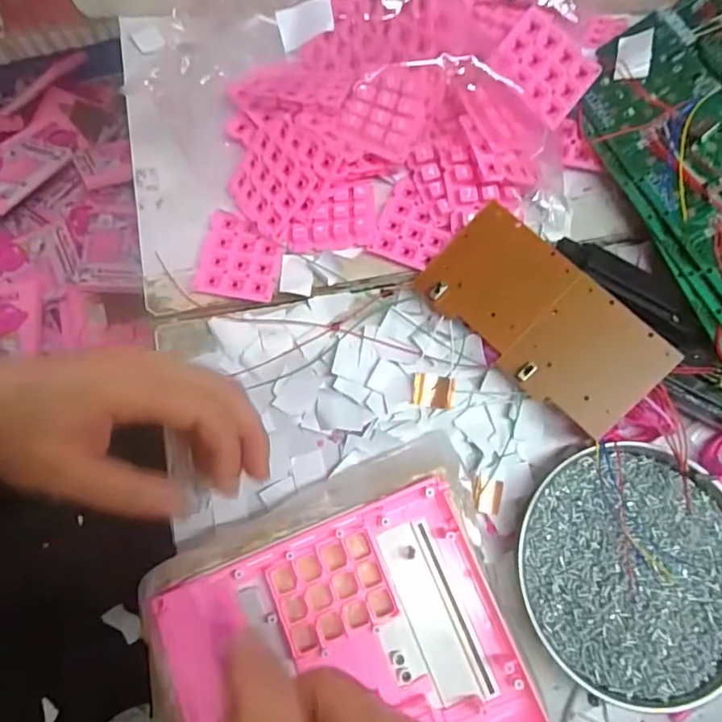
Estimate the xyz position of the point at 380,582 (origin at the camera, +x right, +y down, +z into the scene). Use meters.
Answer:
(0.011, 0.118, 0.292)

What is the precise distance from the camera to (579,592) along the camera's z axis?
0.313m

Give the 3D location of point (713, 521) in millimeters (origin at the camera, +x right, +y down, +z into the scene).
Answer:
(207, 94, 320)

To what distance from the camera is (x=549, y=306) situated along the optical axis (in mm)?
327

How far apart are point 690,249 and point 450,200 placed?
15.0 cm

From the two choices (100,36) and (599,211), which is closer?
(599,211)

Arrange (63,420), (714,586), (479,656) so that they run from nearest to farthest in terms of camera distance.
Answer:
1. (63,420)
2. (479,656)
3. (714,586)

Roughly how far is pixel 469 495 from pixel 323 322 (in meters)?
0.143

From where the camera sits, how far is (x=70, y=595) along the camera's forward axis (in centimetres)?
38.4

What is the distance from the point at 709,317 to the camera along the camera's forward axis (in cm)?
33.1

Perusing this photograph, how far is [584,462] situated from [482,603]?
106 millimetres

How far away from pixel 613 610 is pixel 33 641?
0.370 m

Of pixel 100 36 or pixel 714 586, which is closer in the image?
pixel 714 586

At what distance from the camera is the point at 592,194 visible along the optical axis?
0.381 meters

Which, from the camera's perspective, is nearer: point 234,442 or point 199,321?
point 234,442

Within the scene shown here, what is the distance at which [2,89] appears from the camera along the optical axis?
1130 mm

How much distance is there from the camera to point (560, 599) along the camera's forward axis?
312 millimetres

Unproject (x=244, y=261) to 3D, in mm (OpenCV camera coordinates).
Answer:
(-75, -65, 354)

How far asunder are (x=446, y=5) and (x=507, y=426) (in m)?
0.278

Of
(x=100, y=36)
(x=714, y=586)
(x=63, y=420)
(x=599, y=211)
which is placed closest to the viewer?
(x=63, y=420)

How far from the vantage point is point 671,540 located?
0.319 meters

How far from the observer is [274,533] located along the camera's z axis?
0.292m
